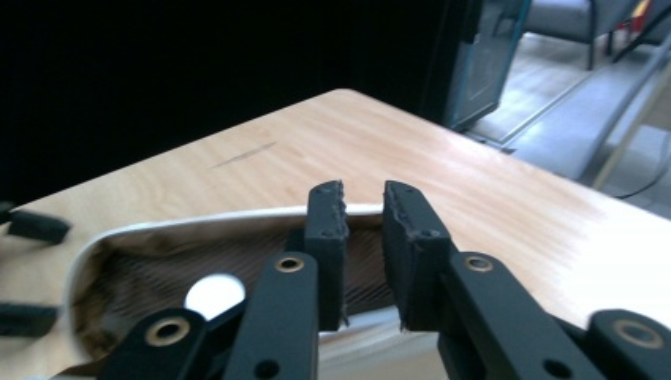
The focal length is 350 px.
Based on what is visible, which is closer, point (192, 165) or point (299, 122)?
point (192, 165)

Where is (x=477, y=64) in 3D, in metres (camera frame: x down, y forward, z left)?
(-0.555, 1.515, -0.629)

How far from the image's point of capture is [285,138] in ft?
1.498

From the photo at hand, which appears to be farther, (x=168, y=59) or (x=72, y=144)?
(x=168, y=59)

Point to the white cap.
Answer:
(212, 293)

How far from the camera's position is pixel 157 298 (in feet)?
0.609

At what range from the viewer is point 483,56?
59.83 inches

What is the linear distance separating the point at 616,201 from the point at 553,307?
0.183 metres

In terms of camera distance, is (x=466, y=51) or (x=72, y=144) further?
(x=466, y=51)

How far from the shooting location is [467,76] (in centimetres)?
148.6

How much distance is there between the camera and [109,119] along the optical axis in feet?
2.882

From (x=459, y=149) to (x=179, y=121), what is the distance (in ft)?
2.841

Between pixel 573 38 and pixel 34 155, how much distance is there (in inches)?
122.47

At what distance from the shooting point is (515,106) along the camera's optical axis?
2.004m

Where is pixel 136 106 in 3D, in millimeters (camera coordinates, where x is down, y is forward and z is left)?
(-221, 915, 529)

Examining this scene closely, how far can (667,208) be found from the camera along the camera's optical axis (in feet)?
4.155

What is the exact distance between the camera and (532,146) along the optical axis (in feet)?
5.449

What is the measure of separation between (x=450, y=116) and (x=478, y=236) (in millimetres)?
1293
